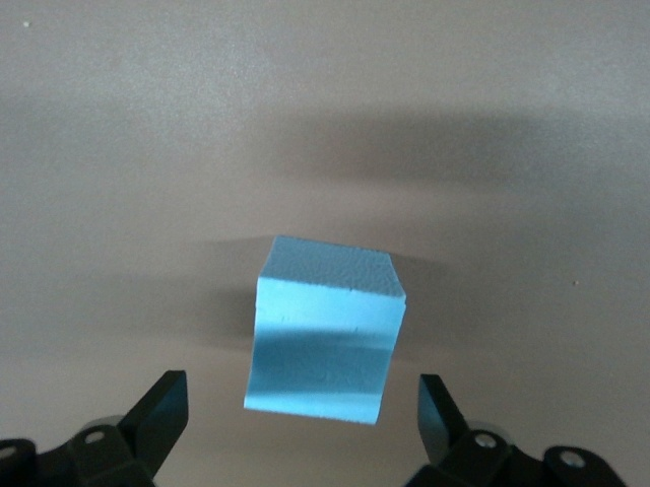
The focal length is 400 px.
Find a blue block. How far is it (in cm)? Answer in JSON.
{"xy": [325, 325], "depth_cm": 14.8}
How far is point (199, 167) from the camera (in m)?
0.191
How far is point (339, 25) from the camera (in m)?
0.172
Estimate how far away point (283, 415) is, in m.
0.234
